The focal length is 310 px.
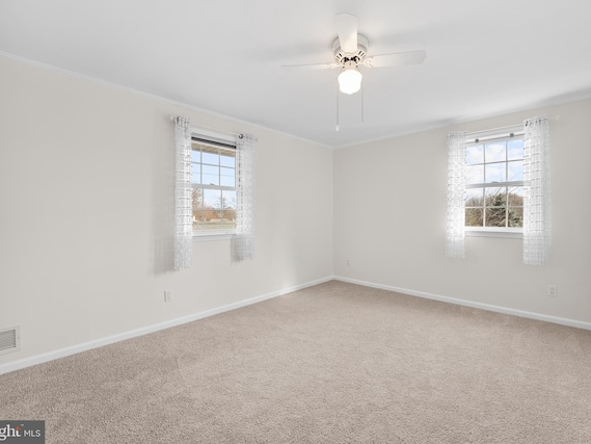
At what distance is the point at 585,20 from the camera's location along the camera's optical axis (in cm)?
192

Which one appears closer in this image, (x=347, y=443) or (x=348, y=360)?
(x=347, y=443)

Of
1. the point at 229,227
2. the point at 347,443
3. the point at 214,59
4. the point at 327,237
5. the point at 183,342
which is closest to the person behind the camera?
the point at 347,443

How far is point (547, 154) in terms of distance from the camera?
327 centimetres

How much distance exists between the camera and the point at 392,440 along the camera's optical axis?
1656 mm

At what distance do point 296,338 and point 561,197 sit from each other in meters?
3.20

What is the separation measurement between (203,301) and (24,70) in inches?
105

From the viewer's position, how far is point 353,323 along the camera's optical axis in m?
3.42

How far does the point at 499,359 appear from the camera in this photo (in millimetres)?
2530

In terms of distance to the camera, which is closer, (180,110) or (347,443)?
(347,443)

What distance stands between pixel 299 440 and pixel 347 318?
6.55ft

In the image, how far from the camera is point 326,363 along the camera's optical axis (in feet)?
8.29

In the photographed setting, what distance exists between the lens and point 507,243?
3631 millimetres

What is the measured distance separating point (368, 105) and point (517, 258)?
2506 mm

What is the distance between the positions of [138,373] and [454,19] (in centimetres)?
334

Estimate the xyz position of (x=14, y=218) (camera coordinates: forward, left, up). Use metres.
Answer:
(2.47, 2.18, 0.02)

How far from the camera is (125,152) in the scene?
120 inches

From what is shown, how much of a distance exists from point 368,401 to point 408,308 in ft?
7.12

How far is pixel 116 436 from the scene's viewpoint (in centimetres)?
173

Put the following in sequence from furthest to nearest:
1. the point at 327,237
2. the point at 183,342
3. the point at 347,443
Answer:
the point at 327,237
the point at 183,342
the point at 347,443

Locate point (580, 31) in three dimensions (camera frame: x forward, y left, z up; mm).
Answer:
(2035, -1933, 1291)

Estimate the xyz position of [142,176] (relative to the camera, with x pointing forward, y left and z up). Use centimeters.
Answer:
(319, 154, 46)
